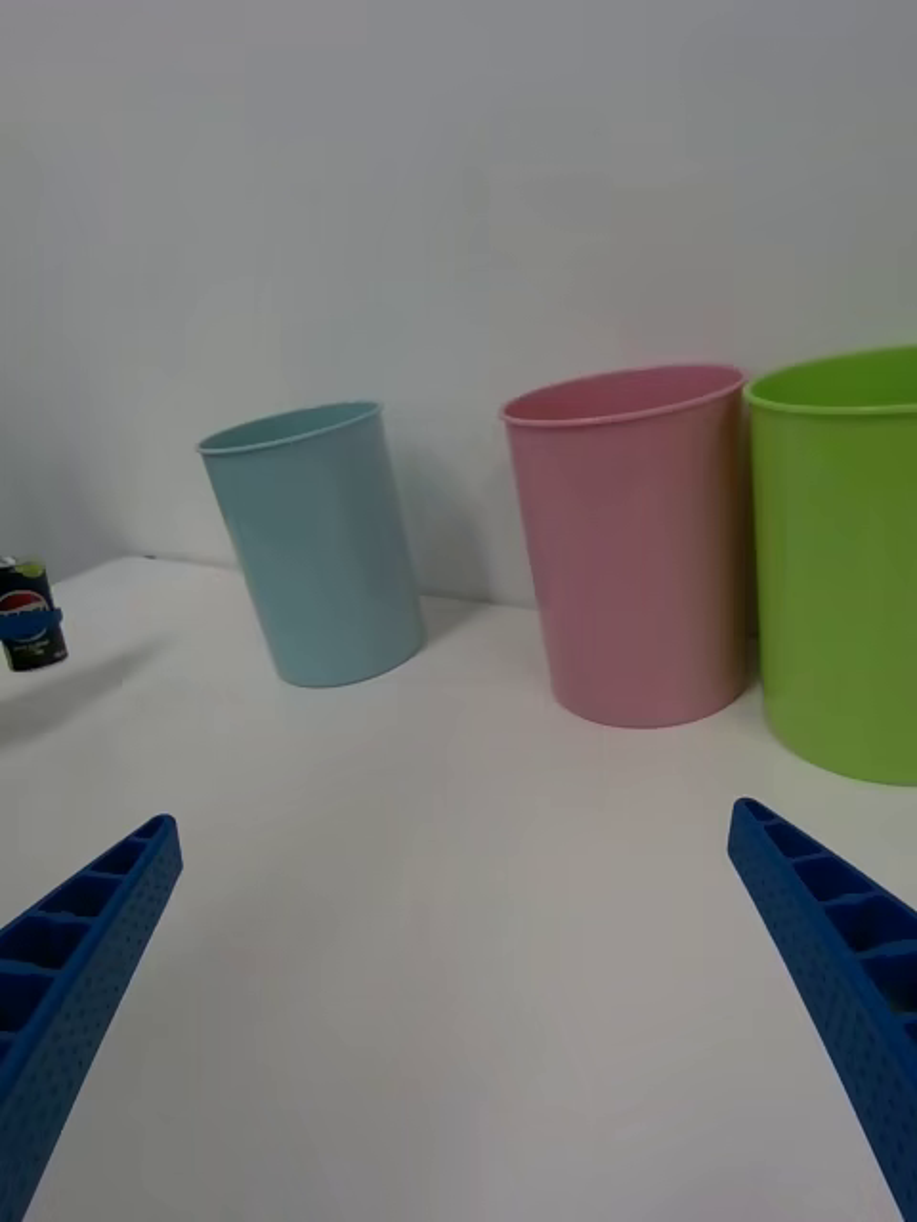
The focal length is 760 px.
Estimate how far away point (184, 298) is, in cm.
78.2
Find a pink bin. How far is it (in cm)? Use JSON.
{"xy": [631, 545], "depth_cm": 44.7}
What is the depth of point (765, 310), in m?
0.467
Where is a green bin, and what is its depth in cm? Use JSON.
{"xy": [841, 564], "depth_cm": 37.2}
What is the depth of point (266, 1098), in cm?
33.8
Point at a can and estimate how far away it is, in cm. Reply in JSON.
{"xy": [29, 615], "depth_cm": 69.6}
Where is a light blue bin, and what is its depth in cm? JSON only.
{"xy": [319, 545], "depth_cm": 59.4}
